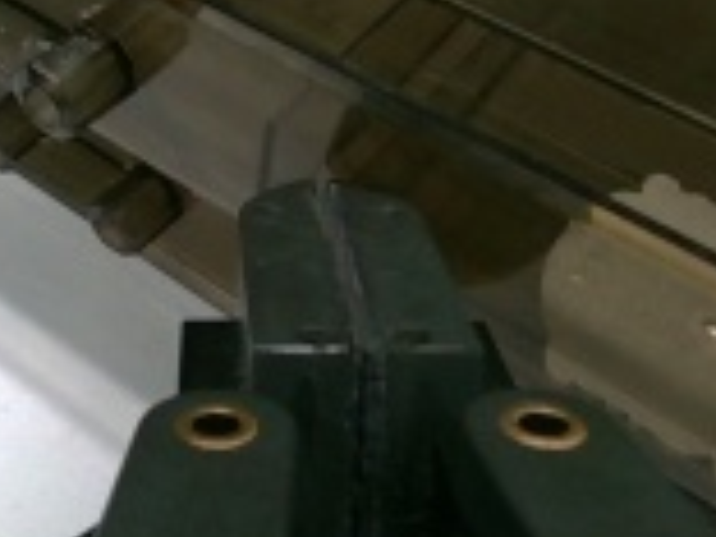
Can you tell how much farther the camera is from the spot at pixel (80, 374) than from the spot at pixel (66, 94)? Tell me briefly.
About 4.3 cm.
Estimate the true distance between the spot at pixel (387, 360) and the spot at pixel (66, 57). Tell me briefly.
Approximately 5.3 cm.
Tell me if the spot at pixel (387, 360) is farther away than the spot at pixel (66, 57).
no
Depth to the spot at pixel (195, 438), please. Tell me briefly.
6.9 cm, roughly.
